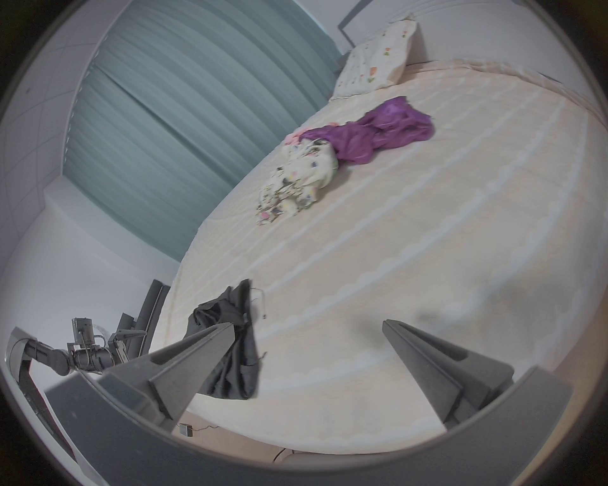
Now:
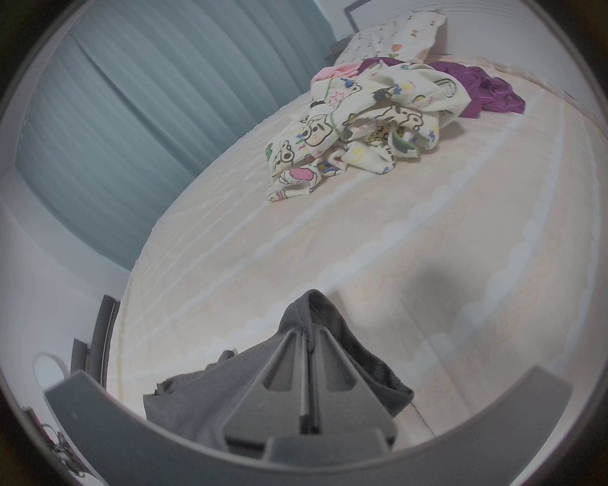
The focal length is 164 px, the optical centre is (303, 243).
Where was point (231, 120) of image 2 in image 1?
[258, 139]
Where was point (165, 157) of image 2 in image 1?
[206, 171]
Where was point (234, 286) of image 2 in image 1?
[238, 263]
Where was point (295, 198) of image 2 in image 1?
[264, 225]
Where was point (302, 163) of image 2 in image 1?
[266, 209]
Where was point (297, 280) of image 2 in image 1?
[254, 261]
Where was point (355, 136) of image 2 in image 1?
[282, 198]
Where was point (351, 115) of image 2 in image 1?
[276, 190]
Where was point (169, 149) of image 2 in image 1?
[209, 165]
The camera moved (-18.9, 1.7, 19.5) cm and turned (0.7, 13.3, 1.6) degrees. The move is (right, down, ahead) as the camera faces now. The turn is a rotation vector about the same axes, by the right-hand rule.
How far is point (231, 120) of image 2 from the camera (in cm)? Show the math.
In image 1: (258, 139)
Lens distortion: too large to triangulate
Depth by eye ≈ 103.3 cm
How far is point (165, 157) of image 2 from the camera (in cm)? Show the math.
In image 1: (206, 171)
Lens distortion: too large to triangulate
Depth by eye ≈ 100.5 cm
